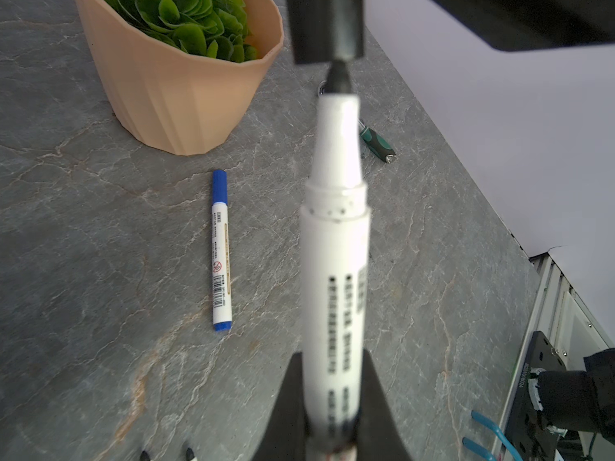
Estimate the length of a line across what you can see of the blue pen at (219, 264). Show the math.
Real size ≈ 13.7 cm
Endpoints: (217, 169), (222, 330)
Size in pixels = √((222 − 217)² + (330 − 169)²) = 161 px
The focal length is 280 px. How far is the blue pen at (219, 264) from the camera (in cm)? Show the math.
Distance = focal length × real size / size in pixels = 280 × 13.7 / 161 = 23.8 cm
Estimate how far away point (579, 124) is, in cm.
48.4
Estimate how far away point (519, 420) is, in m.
0.343
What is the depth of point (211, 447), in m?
0.193
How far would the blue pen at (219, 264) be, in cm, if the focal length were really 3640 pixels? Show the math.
Distance = focal length × real size / size in pixels = 3640 × 13.7 / 161 = 309.7 cm
